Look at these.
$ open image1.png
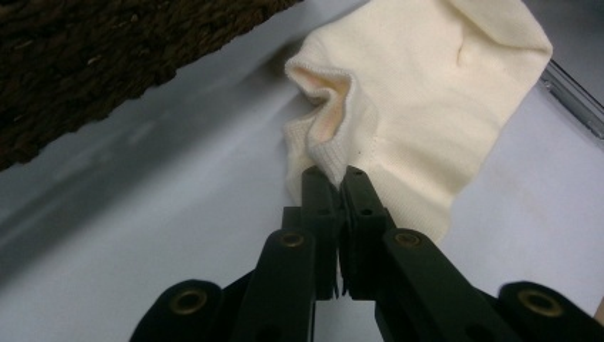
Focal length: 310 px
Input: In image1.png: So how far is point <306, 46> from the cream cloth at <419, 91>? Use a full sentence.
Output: The 3D distance between point <306, 46> and the cream cloth at <419, 91> comes to 5.3 cm.
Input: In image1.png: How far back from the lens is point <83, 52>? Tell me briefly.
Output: The camera sees point <83, 52> at a depth of 8.8 cm.
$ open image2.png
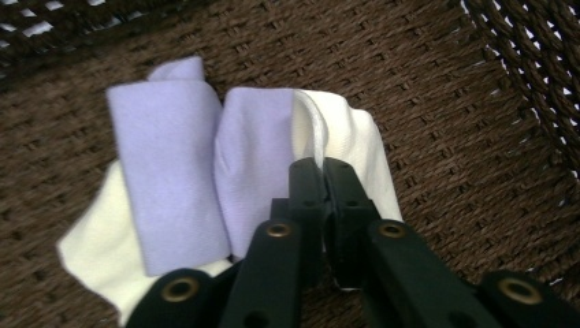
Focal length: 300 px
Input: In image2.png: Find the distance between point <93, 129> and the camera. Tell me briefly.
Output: Point <93, 129> lies at roughly 16.1 cm from the camera.
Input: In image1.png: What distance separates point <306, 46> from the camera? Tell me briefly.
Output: The distance between the lens and point <306, 46> is 11.5 cm.
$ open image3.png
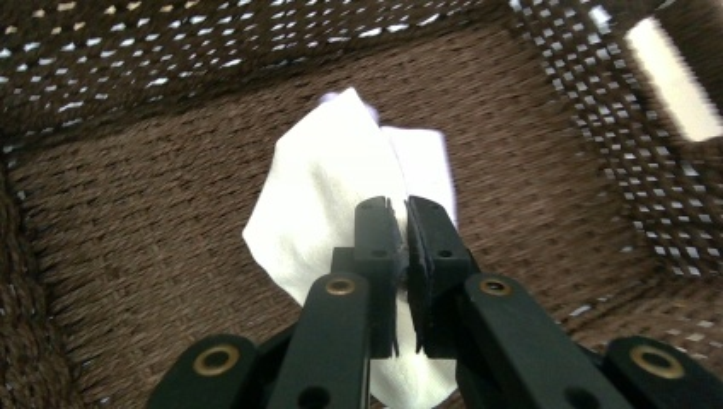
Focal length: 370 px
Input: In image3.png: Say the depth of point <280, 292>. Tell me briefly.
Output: Point <280, 292> has a depth from the camera of 23.1 cm.
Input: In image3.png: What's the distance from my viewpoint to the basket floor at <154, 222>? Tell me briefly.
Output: The basket floor at <154, 222> sits 22.8 cm from the camera.
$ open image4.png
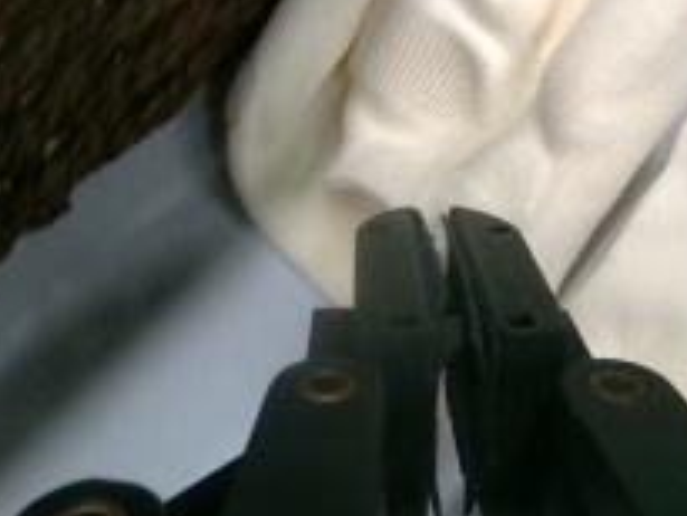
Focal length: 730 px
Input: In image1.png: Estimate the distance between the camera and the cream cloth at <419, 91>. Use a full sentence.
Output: The cream cloth at <419, 91> lies at roughly 13.3 cm from the camera.
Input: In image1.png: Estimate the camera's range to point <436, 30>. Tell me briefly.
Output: Along the camera's viewing axis, point <436, 30> is 14.4 cm out.
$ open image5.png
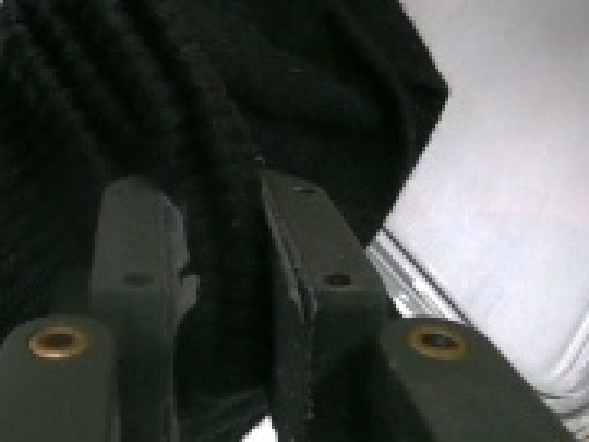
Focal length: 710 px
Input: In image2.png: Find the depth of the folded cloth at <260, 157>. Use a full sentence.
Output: From where the picture was taken, the folded cloth at <260, 157> is about 14.5 cm away.
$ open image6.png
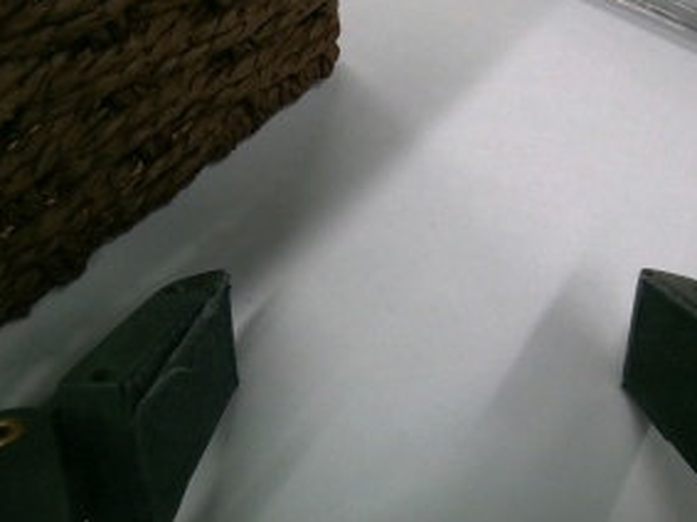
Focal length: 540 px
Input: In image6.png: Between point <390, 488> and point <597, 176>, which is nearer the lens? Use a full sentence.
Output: Between point <597, 176> and point <390, 488>, the one that comes first in depth is point <390, 488>.
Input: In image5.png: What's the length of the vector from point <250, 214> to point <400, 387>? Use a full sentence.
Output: A string stretched from point <250, 214> to point <400, 387> would measure 3.3 cm.
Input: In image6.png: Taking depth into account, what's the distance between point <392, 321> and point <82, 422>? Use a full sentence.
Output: The direct distance between point <392, 321> and point <82, 422> works out to 6.0 cm.
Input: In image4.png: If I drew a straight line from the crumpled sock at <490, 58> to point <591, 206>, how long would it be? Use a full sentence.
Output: The real-world distance between the crumpled sock at <490, 58> and point <591, 206> is approximately 2.6 cm.
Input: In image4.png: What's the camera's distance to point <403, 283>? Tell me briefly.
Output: Along the camera's viewing axis, point <403, 283> is 8.3 cm out.
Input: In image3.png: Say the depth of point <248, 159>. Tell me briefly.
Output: The range from the camera to point <248, 159> is 24.6 cm.
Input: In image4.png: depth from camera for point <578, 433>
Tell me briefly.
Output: Point <578, 433> sits 6.4 cm from the camera.
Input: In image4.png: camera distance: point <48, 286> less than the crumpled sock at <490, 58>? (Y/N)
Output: N
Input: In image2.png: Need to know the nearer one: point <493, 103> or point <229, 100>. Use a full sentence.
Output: Of point <493, 103> and point <229, 100>, nearest the camera position is point <229, 100>.
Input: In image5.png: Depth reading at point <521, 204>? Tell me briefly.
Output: From the lens, point <521, 204> is about 19.0 cm away.
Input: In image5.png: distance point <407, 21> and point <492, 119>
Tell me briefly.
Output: The Euclidean distance from point <407, 21> to point <492, 119> measures 7.1 cm.
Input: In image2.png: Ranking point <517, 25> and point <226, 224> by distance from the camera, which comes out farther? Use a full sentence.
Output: In terms of distance to the camera, between point <517, 25> and point <226, 224> the larger belongs to point <517, 25>.
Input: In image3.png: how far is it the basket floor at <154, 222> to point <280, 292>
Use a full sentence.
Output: The 3D distance between the basket floor at <154, 222> and point <280, 292> comes to 8.9 cm.
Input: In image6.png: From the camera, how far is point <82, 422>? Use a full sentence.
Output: Relative to the camera, point <82, 422> sits at a depth of 6.2 cm.
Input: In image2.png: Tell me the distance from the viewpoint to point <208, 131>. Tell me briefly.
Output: The camera is separated from point <208, 131> by 13.9 cm.
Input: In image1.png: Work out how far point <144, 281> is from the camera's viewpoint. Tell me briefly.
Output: Point <144, 281> is at a depth of 10.1 cm.
